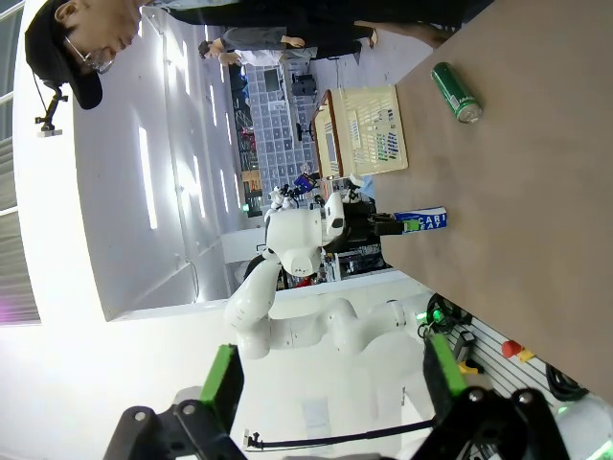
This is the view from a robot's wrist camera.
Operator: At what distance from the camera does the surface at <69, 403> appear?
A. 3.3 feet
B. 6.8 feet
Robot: B.
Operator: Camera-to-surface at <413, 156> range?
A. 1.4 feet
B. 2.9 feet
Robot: B.
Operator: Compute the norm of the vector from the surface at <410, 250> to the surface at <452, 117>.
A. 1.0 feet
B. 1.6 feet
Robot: B.
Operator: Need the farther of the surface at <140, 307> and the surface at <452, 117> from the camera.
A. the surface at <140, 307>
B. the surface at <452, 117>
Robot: A.
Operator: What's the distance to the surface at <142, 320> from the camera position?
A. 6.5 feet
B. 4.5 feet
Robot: A.
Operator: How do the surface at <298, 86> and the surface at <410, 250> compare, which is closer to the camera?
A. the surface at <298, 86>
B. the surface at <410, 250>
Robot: B.
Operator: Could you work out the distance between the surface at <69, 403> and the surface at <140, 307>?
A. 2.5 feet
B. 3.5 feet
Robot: B.
